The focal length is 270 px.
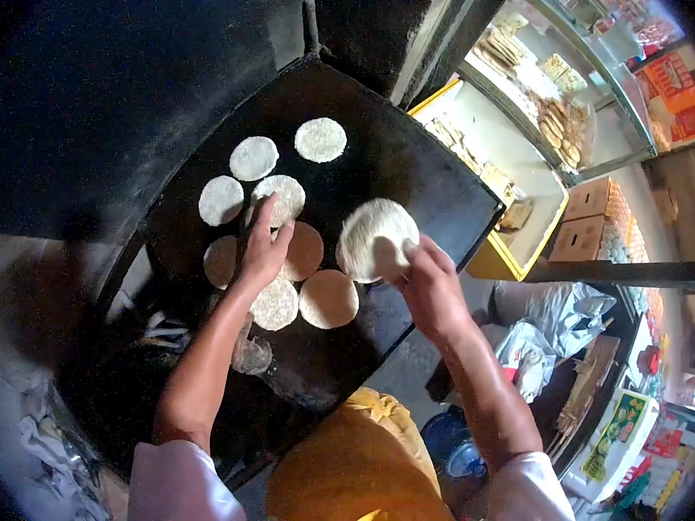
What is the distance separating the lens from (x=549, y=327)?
32.15 inches

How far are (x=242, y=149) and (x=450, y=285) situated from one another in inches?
18.48

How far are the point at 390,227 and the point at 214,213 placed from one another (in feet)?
1.171

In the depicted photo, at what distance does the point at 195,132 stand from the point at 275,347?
0.522 m

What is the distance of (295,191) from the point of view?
0.481 metres

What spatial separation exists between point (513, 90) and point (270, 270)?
0.925m

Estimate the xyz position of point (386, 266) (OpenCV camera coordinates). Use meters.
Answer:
(0.072, 0.012, 0.492)

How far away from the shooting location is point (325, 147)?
0.494 meters

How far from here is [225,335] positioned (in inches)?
12.63

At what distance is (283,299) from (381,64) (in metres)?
0.609

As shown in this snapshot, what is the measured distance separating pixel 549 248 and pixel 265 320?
4.620ft

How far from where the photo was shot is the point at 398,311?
0.479 metres

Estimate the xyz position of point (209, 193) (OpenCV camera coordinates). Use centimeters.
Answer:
(-28.3, -13.9, 48.6)

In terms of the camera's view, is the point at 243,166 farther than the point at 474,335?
Yes

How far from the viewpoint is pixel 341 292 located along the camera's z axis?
482 mm

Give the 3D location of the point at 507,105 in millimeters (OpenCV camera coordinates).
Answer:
(528, -513, 654)

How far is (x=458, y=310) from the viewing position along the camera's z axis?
0.919ft

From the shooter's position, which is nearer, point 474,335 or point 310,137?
point 474,335

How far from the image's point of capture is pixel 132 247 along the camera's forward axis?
509 mm

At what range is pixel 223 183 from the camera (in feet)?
1.588
